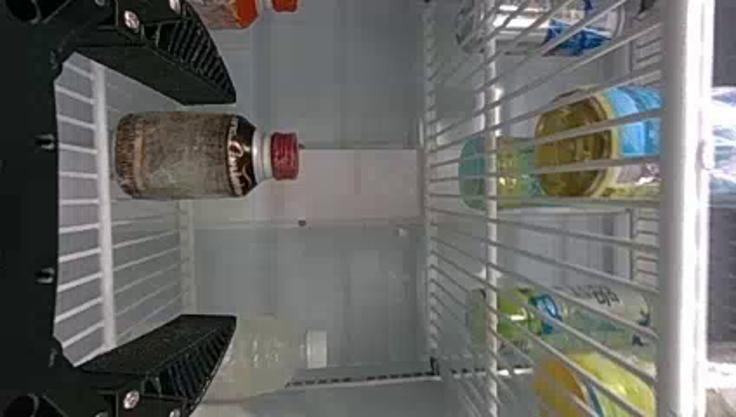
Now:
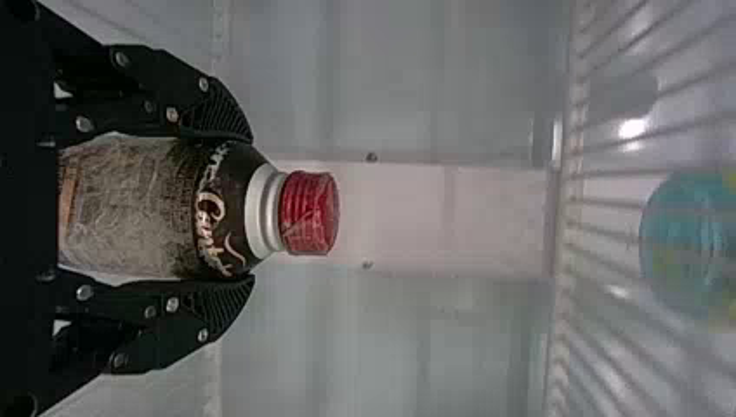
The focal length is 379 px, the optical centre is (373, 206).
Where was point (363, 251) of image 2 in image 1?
[299, 212]
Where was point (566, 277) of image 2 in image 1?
[431, 212]
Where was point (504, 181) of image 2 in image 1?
[391, 157]
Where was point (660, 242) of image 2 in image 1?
[466, 174]
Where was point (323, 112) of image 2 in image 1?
[262, 114]
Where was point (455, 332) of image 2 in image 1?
[367, 263]
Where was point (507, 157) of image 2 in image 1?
[392, 142]
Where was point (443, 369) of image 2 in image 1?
[361, 289]
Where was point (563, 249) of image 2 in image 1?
[428, 196]
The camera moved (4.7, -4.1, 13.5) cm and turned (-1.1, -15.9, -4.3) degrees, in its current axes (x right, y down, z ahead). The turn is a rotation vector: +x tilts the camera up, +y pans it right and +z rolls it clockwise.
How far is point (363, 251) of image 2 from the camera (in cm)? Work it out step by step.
Same point in image 1: (299, 212)
Lens distortion: small
Corrected for the turn = (299, 212) rotated by (1.1, 15.9, 4.3) degrees = (405, 203)
Shift in y = 203 - 251 = -48 px
Pixels from centre = 203 - 206 = -3 px
Depth = (focal length * move down - pixels from centre * move ahead) / shift = (379 * (-4.1) - (-3) * 13.5) / (-48) = (-1553.9 - (-40.5)) / (-48) = -1513.4 / (-48) = 31.5 cm
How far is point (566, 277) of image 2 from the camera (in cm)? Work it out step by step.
Same point in image 1: (431, 212)
Lens distortion: small
Corrected for the turn = (431, 212) rotated by (1.1, 15.9, 4.3) degrees = (546, 214)
Shift in y = 214 - 277 = -63 px
Pixels from centre = 214 - 206 = 8 px
Depth = (focal length * move down - pixels from centre * move ahead) / shift = (379 * (-4.1) - 8 * 13.5) / (-63) = (-1553.9 - 108) / (-63) = -1661.9 / (-63) = 26.4 cm
